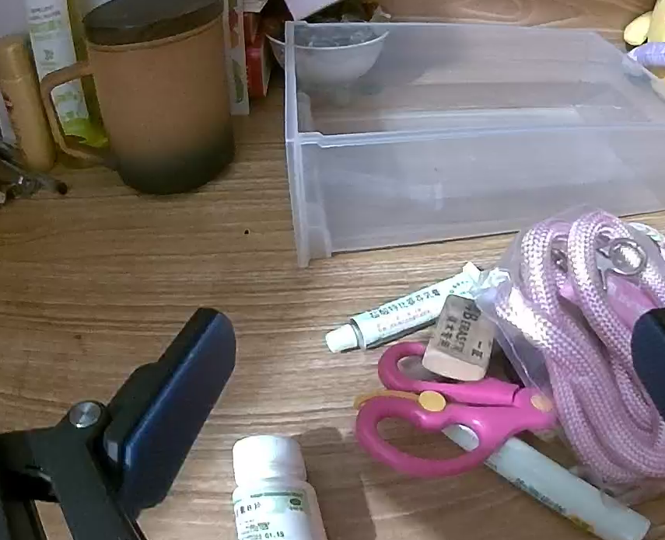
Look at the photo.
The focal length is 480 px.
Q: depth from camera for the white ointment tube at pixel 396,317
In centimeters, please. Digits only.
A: 21.4
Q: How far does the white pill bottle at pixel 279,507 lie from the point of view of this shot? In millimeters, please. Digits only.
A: 142
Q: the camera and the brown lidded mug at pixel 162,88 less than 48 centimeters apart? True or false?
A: true
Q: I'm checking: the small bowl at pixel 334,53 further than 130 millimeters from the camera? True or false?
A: true
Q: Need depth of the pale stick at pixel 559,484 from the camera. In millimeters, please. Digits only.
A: 151
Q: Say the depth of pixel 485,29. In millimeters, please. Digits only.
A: 313
